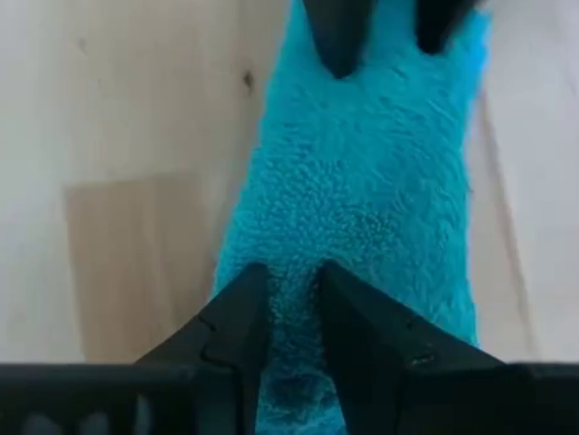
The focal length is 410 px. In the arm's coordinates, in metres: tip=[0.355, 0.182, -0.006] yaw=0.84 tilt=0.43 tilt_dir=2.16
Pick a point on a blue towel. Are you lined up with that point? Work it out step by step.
Blue towel: at (353, 199)
Spot straight below the gripper: (290, 279)
Offset right in the image: about 0.017 m
Offset up in the image: about 0.020 m
Image right, in the arm's axes = (cos(yaw), sin(yaw)) = (cos(0.84), sin(0.84)) = (0.667, 0.745)
Image up, in the arm's axes = (-sin(yaw), cos(yaw)) = (-0.745, 0.667)
Move = offset right * image right + offset up * image up = 0.017 * (0.667, 0.745) + 0.020 * (-0.745, 0.667) = (-0.004, 0.026) m
Target = tip + move = (0.355, 0.182) + (-0.004, 0.026) = (0.351, 0.208) m
Distance to move = sqrt((-0.004)^2 + 0.026^2) = 0.026 m
Lined up (within 0.02 m)? 0.026 >= 0.02, so no
